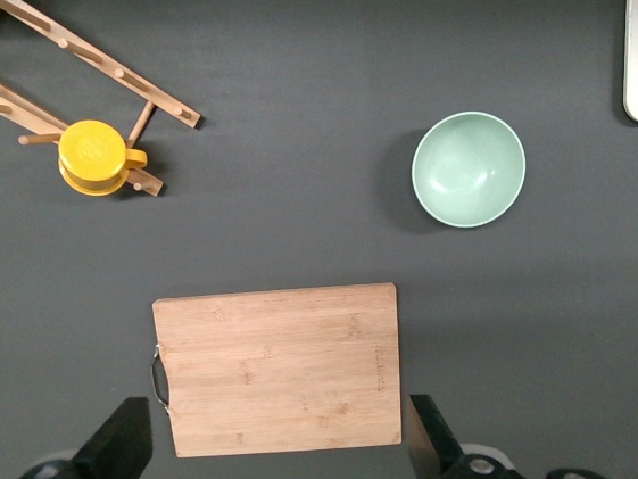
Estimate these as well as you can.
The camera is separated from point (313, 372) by 60.9 cm.
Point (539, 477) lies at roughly 65.3 cm from the camera.
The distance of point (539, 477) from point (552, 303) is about 27.4 cm.
